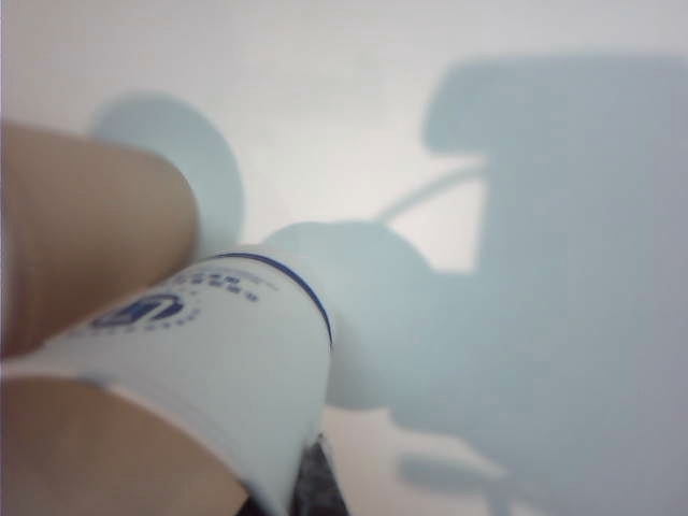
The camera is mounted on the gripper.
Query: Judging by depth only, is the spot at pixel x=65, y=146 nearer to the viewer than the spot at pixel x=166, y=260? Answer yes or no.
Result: Yes
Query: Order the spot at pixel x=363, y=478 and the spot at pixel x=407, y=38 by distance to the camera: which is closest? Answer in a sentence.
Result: I'd say the spot at pixel x=407, y=38.
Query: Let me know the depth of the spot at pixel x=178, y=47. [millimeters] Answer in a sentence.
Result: The spot at pixel x=178, y=47 sits about 187 mm away.
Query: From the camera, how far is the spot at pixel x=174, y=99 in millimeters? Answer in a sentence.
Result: It's roughly 193 mm from the lens.
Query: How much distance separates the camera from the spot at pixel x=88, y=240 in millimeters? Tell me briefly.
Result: Maybe 135 mm.
